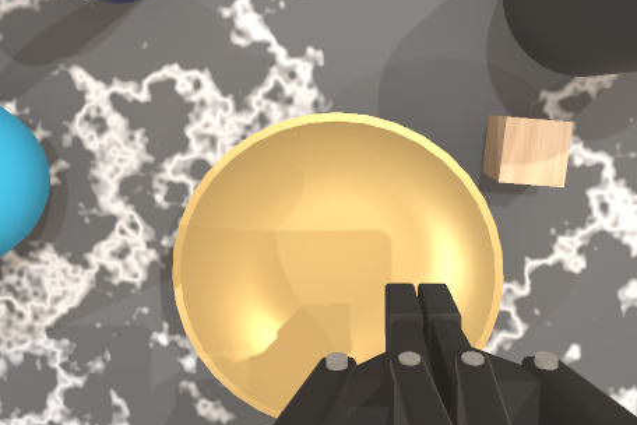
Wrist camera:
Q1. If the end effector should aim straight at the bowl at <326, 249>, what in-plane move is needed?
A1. I'd say 32 millimetres left and 4 millimetres up.

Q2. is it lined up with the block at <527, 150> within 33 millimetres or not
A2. No

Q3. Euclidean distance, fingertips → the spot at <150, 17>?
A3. My estimate: 154 millimetres.

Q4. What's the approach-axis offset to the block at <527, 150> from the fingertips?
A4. Approx. 32 millimetres.

